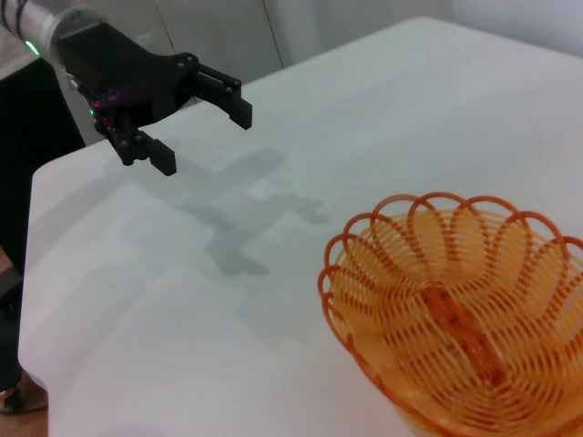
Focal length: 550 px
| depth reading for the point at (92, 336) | 0.425 m. |
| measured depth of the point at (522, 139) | 0.502 m. |
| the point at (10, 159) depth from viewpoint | 1.092 m. |
